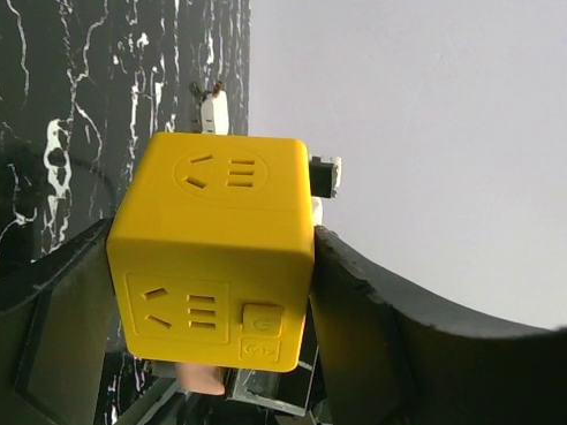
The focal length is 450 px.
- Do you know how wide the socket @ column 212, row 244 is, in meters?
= 0.055
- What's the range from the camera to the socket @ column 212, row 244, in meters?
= 0.119
